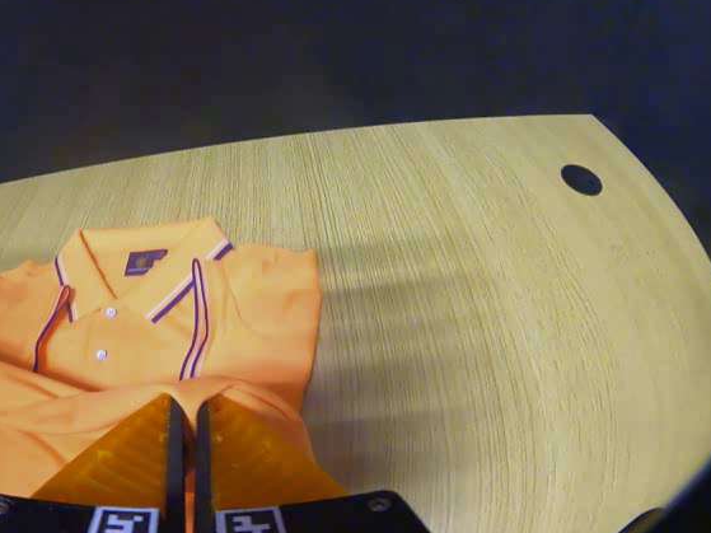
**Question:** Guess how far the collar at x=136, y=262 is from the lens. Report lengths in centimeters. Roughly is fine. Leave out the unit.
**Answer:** 32

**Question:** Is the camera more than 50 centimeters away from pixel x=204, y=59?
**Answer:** No

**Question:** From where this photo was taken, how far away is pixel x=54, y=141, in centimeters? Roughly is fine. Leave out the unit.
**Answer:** 38

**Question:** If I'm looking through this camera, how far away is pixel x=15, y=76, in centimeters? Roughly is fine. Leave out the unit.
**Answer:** 28

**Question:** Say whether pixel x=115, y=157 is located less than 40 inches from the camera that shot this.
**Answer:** Yes

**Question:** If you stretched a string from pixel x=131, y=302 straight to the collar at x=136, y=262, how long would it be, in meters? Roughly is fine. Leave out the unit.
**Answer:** 0.05

